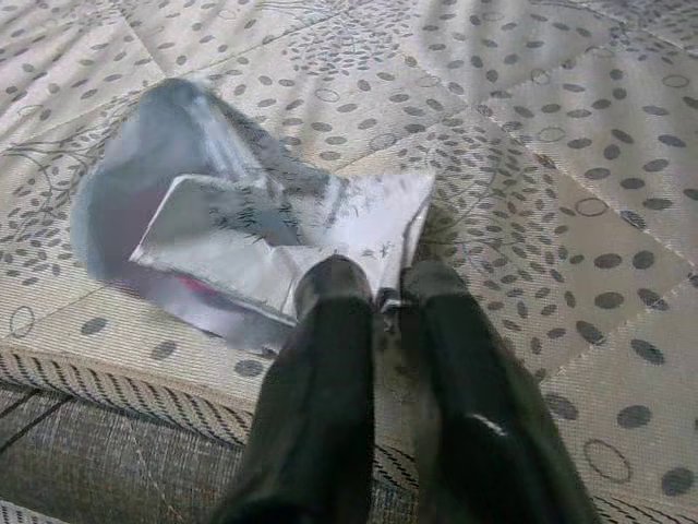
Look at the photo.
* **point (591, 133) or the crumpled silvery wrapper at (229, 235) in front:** the crumpled silvery wrapper at (229, 235)
